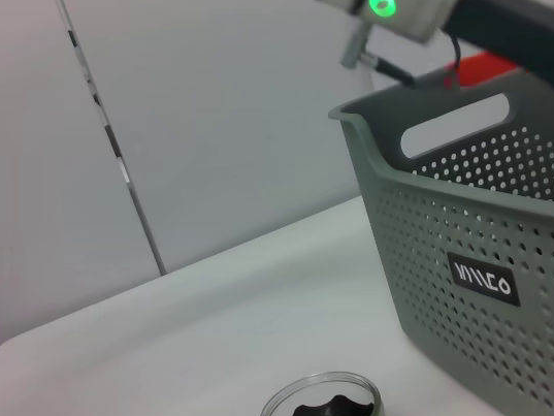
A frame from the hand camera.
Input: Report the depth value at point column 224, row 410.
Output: 19.7 inches.
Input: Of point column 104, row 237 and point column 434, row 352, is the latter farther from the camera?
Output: No.
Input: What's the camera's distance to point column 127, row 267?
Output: 33.5 inches.
